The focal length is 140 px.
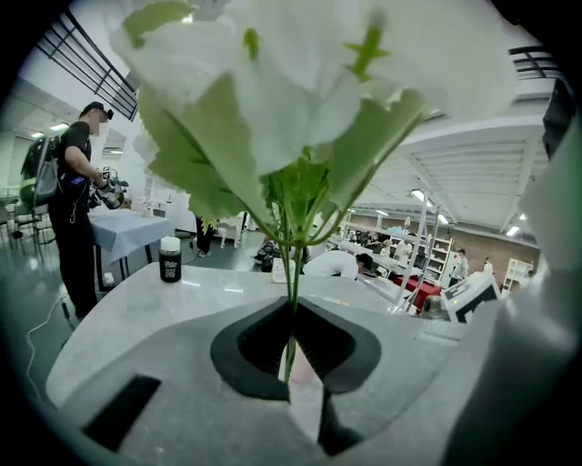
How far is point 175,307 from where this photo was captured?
298 mm

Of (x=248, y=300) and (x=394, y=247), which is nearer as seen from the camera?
(x=248, y=300)

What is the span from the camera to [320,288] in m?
0.662

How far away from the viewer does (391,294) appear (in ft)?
4.826

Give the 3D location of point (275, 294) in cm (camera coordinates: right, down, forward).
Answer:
(-6.2, 26.6, 52.6)

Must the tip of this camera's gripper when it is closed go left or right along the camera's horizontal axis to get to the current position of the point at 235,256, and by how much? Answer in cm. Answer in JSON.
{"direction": "left", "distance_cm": 108.2}

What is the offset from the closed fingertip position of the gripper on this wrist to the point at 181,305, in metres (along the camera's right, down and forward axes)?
(-0.336, 0.175, 0.205)

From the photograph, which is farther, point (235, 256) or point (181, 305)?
point (235, 256)

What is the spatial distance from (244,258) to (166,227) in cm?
151.7

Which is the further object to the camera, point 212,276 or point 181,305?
point 212,276

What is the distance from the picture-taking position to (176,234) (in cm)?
256.5

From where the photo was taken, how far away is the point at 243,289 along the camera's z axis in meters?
0.500

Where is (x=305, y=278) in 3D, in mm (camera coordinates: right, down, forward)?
(76, 275, 731)

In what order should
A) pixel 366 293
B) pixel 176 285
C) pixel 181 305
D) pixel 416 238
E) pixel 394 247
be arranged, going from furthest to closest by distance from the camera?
1. pixel 394 247
2. pixel 416 238
3. pixel 366 293
4. pixel 176 285
5. pixel 181 305

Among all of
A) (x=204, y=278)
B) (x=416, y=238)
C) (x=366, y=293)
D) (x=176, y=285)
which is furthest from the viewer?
(x=416, y=238)

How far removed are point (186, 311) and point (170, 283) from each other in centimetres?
16.4

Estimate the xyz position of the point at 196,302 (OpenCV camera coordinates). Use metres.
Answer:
(-0.297, 0.231, 0.352)

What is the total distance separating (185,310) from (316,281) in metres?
0.609

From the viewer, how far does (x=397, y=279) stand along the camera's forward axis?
191.6cm

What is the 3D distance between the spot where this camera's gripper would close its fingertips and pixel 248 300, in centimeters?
42.2

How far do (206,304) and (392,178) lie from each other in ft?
13.328

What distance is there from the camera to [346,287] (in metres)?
0.718

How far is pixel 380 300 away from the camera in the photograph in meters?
0.607

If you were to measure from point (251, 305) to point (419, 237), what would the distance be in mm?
1779

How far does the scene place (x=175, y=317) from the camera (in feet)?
0.879

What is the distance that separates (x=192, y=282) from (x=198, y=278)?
42 mm
